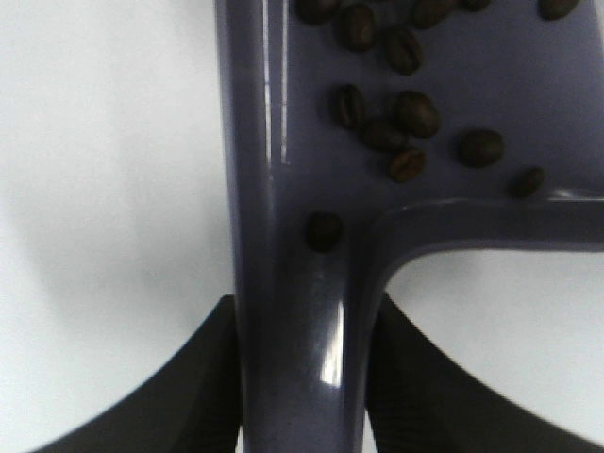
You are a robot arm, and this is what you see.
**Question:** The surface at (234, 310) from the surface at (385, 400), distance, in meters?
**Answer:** 0.038

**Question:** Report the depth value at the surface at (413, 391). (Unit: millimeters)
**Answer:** 76

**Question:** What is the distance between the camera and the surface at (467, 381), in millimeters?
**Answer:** 78

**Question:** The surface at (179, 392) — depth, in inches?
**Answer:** 3.0

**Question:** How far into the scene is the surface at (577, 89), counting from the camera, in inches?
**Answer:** 4.8

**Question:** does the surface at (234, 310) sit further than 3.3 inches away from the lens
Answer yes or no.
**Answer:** yes

